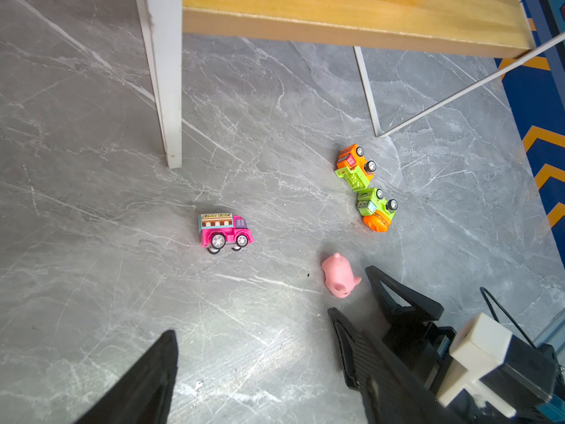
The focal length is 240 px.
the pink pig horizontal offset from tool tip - right 8 centimetres
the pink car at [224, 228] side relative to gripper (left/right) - left
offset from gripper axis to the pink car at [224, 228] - left 4 centimetres, down 3 centimetres
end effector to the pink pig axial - 13 centimetres
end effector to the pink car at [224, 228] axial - 13 centimetres
